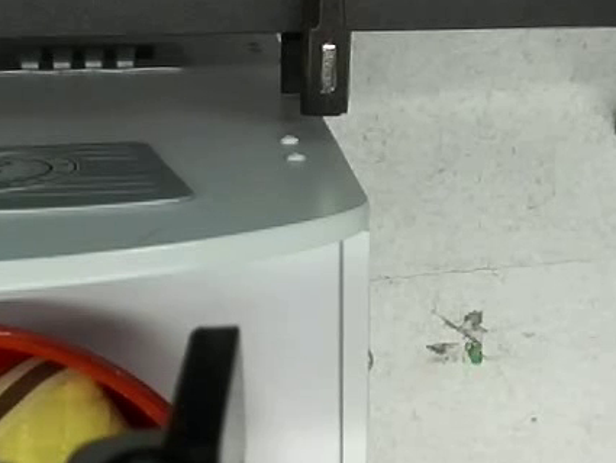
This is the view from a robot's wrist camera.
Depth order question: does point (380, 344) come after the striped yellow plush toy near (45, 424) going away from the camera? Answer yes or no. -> Yes
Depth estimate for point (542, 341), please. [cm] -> About 126 cm from the camera.
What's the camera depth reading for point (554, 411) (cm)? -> About 129 cm.
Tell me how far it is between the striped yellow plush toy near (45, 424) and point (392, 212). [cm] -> Roughly 92 cm in a straight line.
